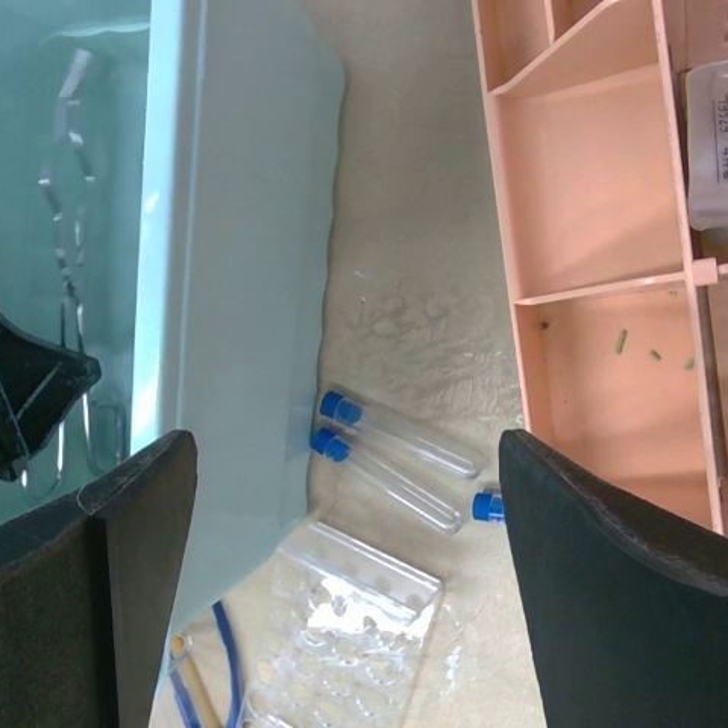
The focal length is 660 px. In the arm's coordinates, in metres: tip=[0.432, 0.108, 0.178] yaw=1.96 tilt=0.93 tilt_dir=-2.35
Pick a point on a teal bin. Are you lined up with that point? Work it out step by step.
Teal bin: at (214, 82)
Going straight down, the gripper lands at: (523, 387)
Offset right in the picture ≈ -0.064 m
Offset up in the picture ≈ 0.101 m
Picture right, in the arm's axes = (cos(yaw), sin(yaw)) = (cos(1.96), sin(1.96)) = (-0.379, 0.925)
Picture up, in the arm's axes = (-sin(yaw), cos(yaw)) = (-0.925, -0.379)
Move = offset right × picture right + offset up × picture up = -0.064 × (-0.379, 0.925) + 0.101 × (-0.925, -0.379) = (-0.069, -0.097) m
New position = tip + move = (0.432, 0.108) + (-0.069, -0.097) = (0.363, 0.011) m
Length of the move = √((-0.069)² + (-0.097)²) = 0.119 m
Lined up (within 0.02 m)? 0.119 ≥ 0.02, so no
